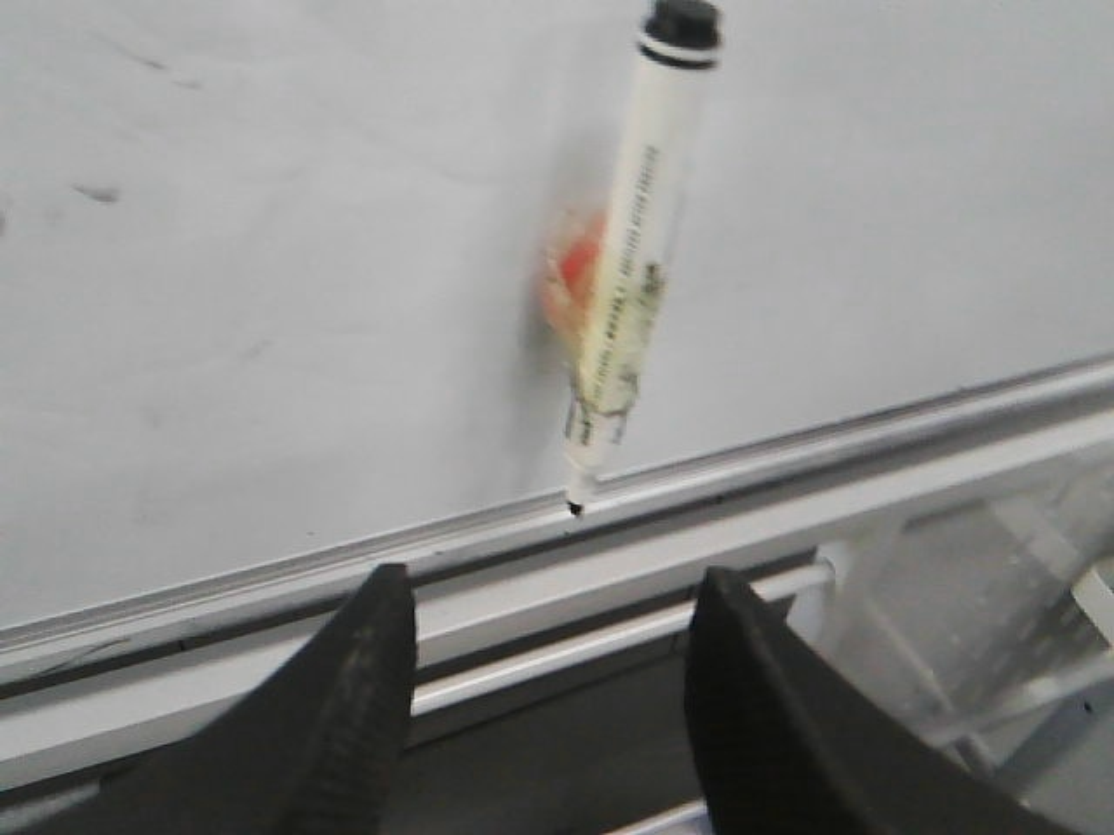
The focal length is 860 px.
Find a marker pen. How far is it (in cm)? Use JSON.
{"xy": [679, 39], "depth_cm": 15.3}
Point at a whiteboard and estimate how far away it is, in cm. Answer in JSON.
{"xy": [281, 209], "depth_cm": 15.7}
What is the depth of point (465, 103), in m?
0.159
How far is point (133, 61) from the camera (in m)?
0.132
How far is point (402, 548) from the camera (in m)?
0.235
